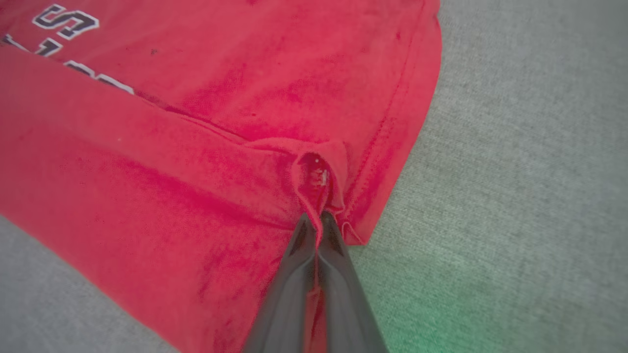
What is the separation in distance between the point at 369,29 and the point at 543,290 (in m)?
0.144

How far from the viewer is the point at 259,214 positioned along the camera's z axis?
0.343ft

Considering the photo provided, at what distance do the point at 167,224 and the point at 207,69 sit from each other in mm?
84

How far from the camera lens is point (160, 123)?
120mm

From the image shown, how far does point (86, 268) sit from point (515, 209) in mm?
194

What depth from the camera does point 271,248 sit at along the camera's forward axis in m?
0.101

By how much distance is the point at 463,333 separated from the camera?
0.088 meters

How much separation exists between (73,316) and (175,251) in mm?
59

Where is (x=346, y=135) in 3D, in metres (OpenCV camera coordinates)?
(0.015, -0.027, 0.110)

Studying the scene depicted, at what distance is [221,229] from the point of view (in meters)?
0.106

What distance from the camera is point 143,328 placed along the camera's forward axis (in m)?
0.102

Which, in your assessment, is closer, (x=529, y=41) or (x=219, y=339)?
(x=219, y=339)

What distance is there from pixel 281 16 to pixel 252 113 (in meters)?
0.064

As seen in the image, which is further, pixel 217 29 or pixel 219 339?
pixel 217 29

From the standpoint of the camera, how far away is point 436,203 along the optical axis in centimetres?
10.3

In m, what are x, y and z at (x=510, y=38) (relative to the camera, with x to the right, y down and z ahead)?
(0.109, -0.087, 0.131)

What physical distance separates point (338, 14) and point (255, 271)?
139 mm

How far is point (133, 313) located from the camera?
0.103m

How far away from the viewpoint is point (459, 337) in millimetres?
88

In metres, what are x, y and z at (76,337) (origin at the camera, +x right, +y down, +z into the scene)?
(-0.108, 0.065, 0.104)
